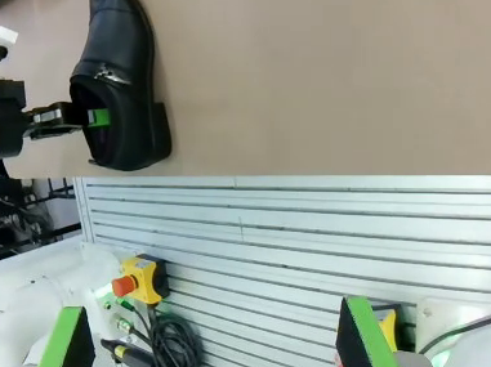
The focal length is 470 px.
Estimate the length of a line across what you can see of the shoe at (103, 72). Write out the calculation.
Actual size ≈ 10.7 cm
Endpoints: (69, 78), (152, 64)
Apparent size = √((152 − 69)² + (78 − 64)²) = 84 px
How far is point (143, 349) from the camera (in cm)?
102.3
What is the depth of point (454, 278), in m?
0.50
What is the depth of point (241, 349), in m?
0.81
